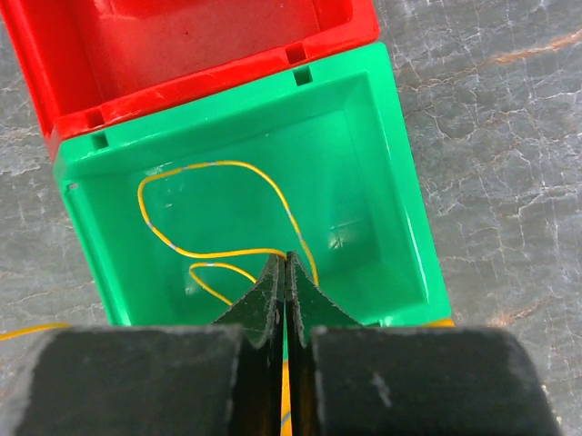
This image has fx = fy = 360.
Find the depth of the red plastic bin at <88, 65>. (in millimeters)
214 mm
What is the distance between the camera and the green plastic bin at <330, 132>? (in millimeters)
218 mm
